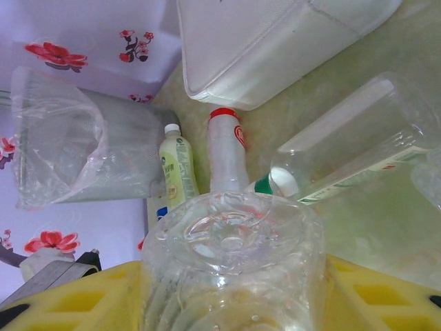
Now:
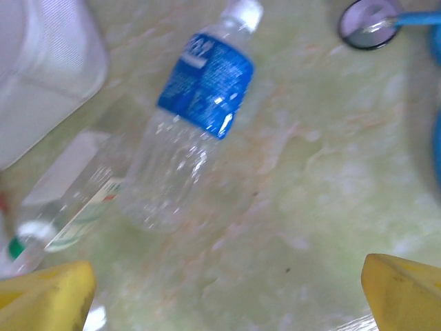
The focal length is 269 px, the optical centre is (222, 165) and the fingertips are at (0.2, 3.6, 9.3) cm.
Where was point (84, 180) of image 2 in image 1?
[373, 143]
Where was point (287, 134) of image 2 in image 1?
out of view
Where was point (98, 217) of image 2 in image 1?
[356, 184]
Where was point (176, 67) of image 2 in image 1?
out of view
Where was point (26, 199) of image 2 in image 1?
[286, 146]
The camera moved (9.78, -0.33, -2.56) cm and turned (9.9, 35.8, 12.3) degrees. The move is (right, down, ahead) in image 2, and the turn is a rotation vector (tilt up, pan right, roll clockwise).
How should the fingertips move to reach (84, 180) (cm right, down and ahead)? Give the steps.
In image 1: (373, 143)
Lens distortion: small
Without the rotation = (373, 143) rotated by (-9.9, -35.8, -12.3) degrees = (190, 180)
Parallax in x = 190 - 84 = 106 px
Pixels from centre = 190 - 222 = -32 px
Depth = (focal length * move right - pixels from centre * move ahead) / parallax = (269 * 9.78 - (-32) * (-2.56)) / 106 = (2630.82 - 81.92) / 106 = 2548.9 / 106 = 24.0 cm
Right of the camera = (x - centre x) * depth / focal length = (84 - 222) * 24.0 / 269 = -12.3 cm
Down from the camera = (y - centre y) * depth / focal length = (180 - 165) * 24.0 / 269 = 1.3 cm
From the fingertips = (right, down, depth) - fingertips = (-12.3, 1.3, 24.0) - (0.2, 3.6, 9.3) = (-12.5, -2.3, 14.7) cm
Is that point where the fingertips would close? no
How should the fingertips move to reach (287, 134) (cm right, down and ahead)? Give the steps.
In image 1: out of view, so can't triangulate
Estimated depth ~ 24.1 cm
Right of the camera = (x - centre x) * depth / focal length = (287 - 222) * 24.1 / 269 = 5.8 cm
Down from the camera = (y - centre y) * depth / focal length = (134 - 165) * 24.1 / 269 = -2.8 cm
From the fingertips = (right, down, depth) - fingertips = (5.8, -2.8, 24.1) - (0.2, 3.6, 9.3) = (5.6, -6.4, 14.8) cm
Is that point where the fingertips would close? no
